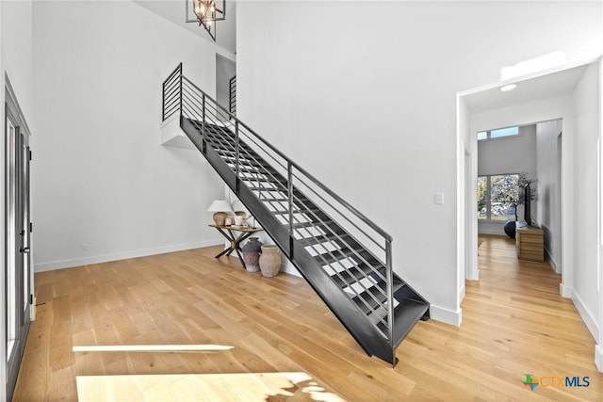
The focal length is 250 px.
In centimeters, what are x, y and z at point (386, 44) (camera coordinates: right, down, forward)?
(99, -182, 293)

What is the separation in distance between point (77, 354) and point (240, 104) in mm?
4288

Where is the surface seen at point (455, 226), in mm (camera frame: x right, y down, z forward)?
(1535, 253, 2506)

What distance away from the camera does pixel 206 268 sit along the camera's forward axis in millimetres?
4418

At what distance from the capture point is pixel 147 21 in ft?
18.1

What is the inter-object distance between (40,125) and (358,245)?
18.2 feet

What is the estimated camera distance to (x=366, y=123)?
311 cm

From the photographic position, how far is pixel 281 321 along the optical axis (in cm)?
258

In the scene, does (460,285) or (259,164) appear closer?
(460,285)

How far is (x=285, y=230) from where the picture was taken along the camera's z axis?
8.63 feet

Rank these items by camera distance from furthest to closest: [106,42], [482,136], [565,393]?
[482,136]
[106,42]
[565,393]

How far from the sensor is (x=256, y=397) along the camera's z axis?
1.62 meters

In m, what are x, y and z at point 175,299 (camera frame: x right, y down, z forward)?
(-1.56, 1.23, 3.12)

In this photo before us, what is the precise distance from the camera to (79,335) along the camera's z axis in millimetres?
2328

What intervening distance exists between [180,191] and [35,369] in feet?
14.6

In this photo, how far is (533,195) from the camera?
6113 mm

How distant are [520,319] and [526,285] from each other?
4.08 ft

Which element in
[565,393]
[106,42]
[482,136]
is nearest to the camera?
[565,393]

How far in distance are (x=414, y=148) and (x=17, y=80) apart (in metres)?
3.71

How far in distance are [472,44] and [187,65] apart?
6119 mm

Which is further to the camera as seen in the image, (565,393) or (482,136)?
(482,136)

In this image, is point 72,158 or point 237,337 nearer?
point 237,337

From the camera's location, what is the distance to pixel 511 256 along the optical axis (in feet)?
16.9
